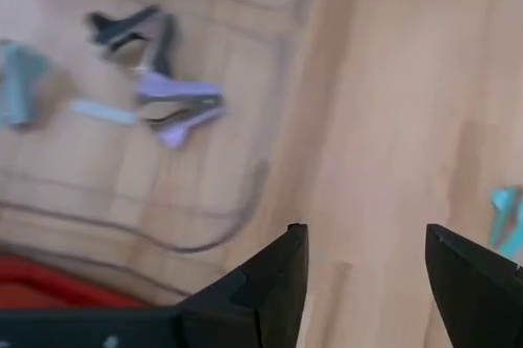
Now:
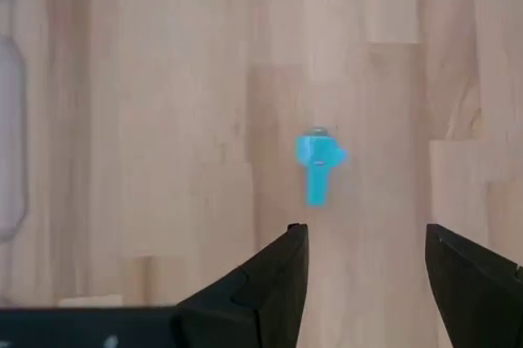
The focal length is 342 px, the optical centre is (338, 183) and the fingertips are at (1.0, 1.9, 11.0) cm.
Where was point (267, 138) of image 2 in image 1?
[469, 184]
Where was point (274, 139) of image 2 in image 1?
[474, 186]
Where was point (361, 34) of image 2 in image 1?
out of view
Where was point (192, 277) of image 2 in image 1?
[377, 296]
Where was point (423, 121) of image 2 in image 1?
out of view
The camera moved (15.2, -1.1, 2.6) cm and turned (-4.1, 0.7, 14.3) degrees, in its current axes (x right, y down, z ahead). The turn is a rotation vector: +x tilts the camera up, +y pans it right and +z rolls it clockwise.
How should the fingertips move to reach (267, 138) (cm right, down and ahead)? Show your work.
In image 1: (469, 184)
Lens distortion: small
Corrected for the turn = (469, 184) rotated by (4.1, -0.7, -14.3) degrees = (458, 128)
Parallax in x = 458 - 267 = 191 px
Pixels from centre = 458 - 338 = 120 px
Depth = (focal length * move right - pixels from centre * move ahead) / parallax = (342 * 15.2 - 120 * 2.6) / 191 = (5198.4 - 312) / 191 = 4886.4 / 191 = 25.6 cm
Right of the camera = (x - centre x) * depth / focal length = (267 - 338) * 25.6 / 342 = -5.3 cm
Down from the camera = (y - centre y) * depth / focal length = (138 - 183) * 25.6 / 342 = -3.4 cm
Offset = (right, down, depth) - fingertips = (-5.3, -3.4, 25.6) - (1.0, 1.9, 11.0) = (-6.3, -5.3, 14.6) cm
Between the fingers? no
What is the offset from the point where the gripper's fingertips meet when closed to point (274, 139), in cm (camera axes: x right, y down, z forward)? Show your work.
In image 1: (474, 186)
Lens distortion: small
Corrected for the turn = (474, 186) rotated by (4.1, -0.7, -14.3) degrees = (463, 129)
Parallax in x = 463 - 274 = 189 px
Pixels from centre = 463 - 338 = 125 px
Depth = (focal length * move right - pixels from centre * move ahead) / parallax = (342 * 15.2 - 125 * 2.6) / 189 = (5198.4 - 325) / 189 = 4873.4 / 189 = 25.8 cm
Right of the camera = (x - centre x) * depth / focal length = (274 - 338) * 25.8 / 342 = -4.8 cm
Down from the camera = (y - centre y) * depth / focal length = (139 - 183) * 25.8 / 342 = -3.3 cm
Offset = (right, down, depth) - fingertips = (-4.8, -3.3, 25.8) - (1.0, 1.9, 11.0) = (-5.8, -5.2, 14.8) cm
Between the fingers? no
